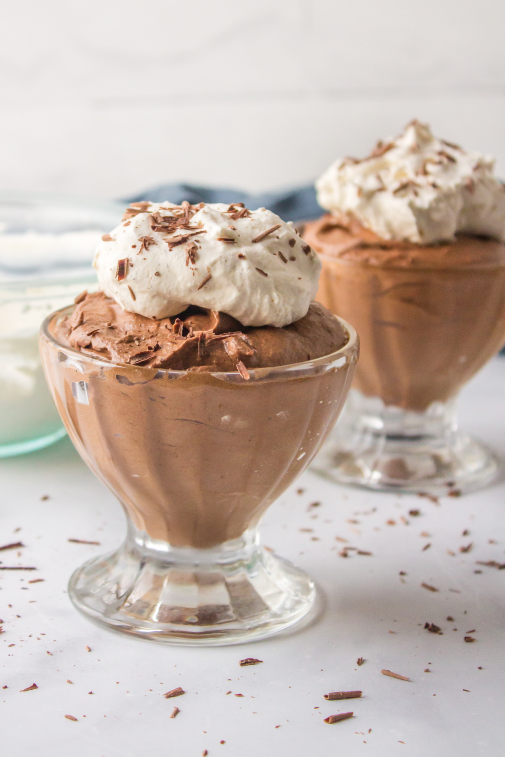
The footed sundae glass located at (195, 487) is roughly 3.1 inches across.
Taking its longest dimension, the glass cup rim located at (224, 374) measures about 3.5 inches.
